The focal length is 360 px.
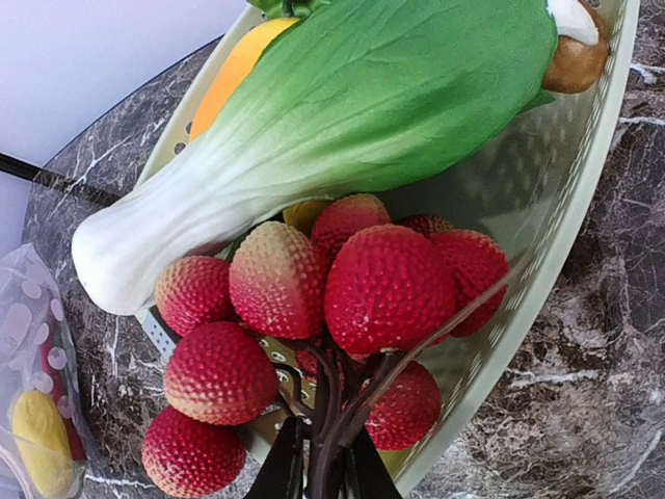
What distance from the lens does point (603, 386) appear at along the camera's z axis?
0.132m

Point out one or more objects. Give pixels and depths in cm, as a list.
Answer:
- white-green toy bok choy (343, 114): 11.6 cm

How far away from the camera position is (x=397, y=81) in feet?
0.357

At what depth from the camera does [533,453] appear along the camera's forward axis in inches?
5.53

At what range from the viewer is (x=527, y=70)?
0.343 ft

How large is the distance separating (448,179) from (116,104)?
522 millimetres

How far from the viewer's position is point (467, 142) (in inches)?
4.68

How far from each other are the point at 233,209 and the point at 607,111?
143mm

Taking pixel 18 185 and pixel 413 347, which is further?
pixel 18 185

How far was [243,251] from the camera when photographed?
0.362 feet

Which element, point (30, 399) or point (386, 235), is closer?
point (386, 235)

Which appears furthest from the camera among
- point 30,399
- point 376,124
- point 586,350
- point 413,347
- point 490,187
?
point 30,399

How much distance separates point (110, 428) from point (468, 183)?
1.297 ft

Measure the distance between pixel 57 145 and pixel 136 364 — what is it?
544 millimetres

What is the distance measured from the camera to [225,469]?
10.7 cm

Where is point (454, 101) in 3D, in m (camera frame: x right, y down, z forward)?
(0.045, -0.051, 0.110)

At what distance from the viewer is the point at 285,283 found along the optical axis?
4.02 inches

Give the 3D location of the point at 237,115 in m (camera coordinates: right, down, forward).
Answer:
(-0.032, -0.050, 0.124)
